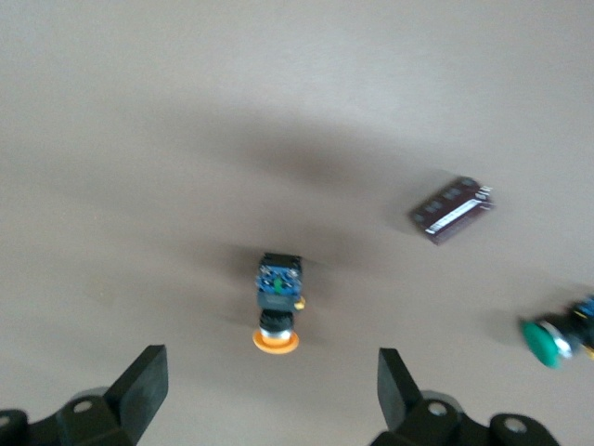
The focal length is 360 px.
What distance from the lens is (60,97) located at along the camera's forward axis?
0.288m

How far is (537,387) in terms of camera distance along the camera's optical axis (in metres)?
0.331

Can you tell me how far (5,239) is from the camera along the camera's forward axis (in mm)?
329

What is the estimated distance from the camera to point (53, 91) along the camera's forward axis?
0.942 feet

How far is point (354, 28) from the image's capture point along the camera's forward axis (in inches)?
10.14

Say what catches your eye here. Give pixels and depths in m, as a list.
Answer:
- green-capped button [556,336]: 0.286 m
- small orange-yellow-capped push button [278,310]: 0.300 m

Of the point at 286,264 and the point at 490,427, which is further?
the point at 286,264

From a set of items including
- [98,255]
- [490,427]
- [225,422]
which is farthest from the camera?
[225,422]

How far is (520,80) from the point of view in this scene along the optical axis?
0.849 ft

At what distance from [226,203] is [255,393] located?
0.641ft

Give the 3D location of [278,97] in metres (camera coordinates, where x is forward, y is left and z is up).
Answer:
(0.275, 0.016, 0.098)

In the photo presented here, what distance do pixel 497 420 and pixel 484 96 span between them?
237mm

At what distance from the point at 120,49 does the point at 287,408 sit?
35.4 centimetres

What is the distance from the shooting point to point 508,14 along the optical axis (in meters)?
0.248

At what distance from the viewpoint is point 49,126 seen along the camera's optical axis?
296mm

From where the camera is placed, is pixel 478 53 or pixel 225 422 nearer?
pixel 478 53

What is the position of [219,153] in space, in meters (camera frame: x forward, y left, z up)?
(0.291, 0.065, 0.057)

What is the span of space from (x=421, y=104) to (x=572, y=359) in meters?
0.265
